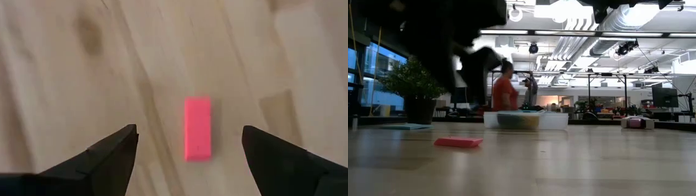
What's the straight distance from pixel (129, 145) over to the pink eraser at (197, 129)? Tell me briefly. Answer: Pixel (129, 145) and the pink eraser at (197, 129) are 8.2 cm apart.
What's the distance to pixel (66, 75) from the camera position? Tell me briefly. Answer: The z-distance from the camera to pixel (66, 75) is 16.6 cm.
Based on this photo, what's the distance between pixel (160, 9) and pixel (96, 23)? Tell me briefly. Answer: The distance of pixel (160, 9) from pixel (96, 23) is about 5.8 cm.
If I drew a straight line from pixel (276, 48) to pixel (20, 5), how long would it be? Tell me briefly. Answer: Going straight from pixel (276, 48) to pixel (20, 5) covers 23.0 cm.
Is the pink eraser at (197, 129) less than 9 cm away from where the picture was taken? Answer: No
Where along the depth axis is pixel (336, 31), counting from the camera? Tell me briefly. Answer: From the lens, pixel (336, 31) is about 19.9 cm away.
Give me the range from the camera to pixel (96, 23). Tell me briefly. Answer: In this image, the depth of pixel (96, 23) is roughly 17.4 cm.
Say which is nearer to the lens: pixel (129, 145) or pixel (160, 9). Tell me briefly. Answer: Looking at pixel (129, 145) and pixel (160, 9), the camera sits closer to pixel (129, 145).
